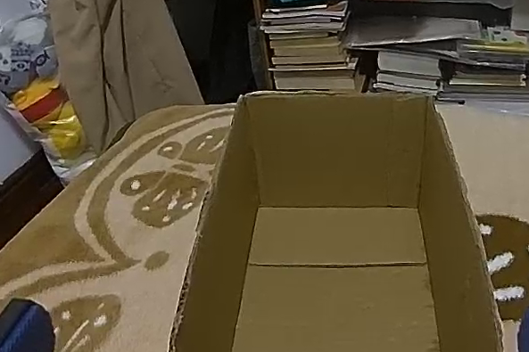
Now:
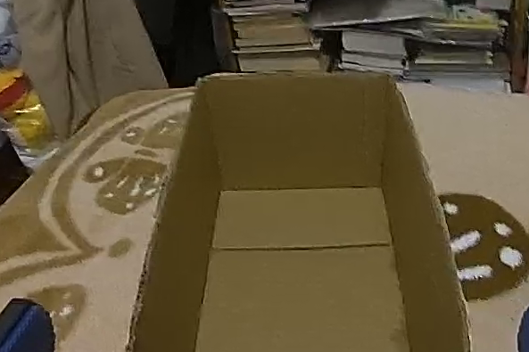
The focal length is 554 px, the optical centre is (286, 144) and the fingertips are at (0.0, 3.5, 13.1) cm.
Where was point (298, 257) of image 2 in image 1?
[334, 274]
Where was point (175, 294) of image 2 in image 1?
[213, 307]
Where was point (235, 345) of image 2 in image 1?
out of view
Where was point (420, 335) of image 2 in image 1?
out of view
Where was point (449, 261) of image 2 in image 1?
[486, 282]
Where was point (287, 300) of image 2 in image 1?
[323, 316]
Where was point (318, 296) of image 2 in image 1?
[353, 312]
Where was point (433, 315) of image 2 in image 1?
[468, 333]
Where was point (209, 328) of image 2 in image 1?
[243, 341]
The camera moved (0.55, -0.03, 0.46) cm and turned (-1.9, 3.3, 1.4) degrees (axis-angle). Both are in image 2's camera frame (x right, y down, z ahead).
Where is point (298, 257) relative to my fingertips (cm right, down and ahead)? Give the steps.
In image 1: (334, 274)
Lens distortion: small
With the camera's turn undone = (334, 274) rotated by (1.9, -3.3, -1.4) degrees = (305, 254)
Shift in x = 305 - 298 = 7 px, too small to triangulate
Depth by eye ~ 39.4 cm
Right of the camera ~ 0.9 cm
Down from the camera ~ 8.2 cm
From the fingertips = (right, down, depth) - fingertips = (0.9, 8.2, 39.4) - (0.0, 3.5, 13.1) = (0.9, 4.7, 26.3) cm
Between the fingers? no
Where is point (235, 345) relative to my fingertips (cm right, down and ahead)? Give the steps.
In image 1: out of view, so can't triangulate
Depth by eye ~ 33.4 cm
Right of the camera ~ -3.3 cm
Down from the camera ~ 12.8 cm
From the fingertips = (right, down, depth) - fingertips = (-3.3, 12.8, 33.4) - (0.0, 3.5, 13.1) = (-3.3, 9.3, 20.3) cm
Between the fingers? no
